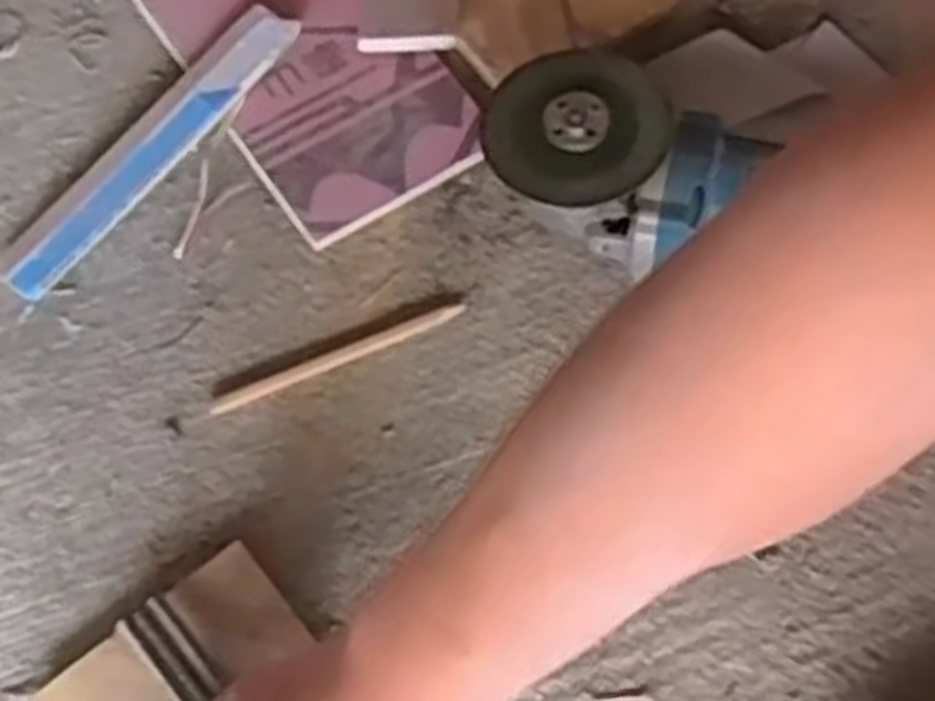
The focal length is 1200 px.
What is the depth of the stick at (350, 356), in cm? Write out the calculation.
Edges: (206, 409), (466, 304)
Actual size ≈ 13.6 cm
Size in the image = √((466 - 206)² + (409 - 304)²) = 280 px
Distance from the camera = focal length · actual size / size in the image = 1200 · 13.6 / 280 = 58.3 cm
